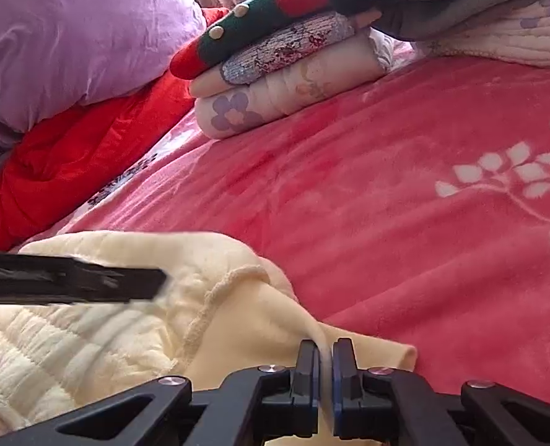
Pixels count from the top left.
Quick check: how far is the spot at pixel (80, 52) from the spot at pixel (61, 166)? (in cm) about 17.1 cm
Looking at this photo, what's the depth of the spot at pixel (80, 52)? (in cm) about 61.1 cm
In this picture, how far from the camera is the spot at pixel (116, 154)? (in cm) about 65.9 cm
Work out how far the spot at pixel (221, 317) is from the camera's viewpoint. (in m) about 0.165 m
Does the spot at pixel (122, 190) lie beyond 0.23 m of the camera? yes
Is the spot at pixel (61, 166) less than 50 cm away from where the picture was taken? no
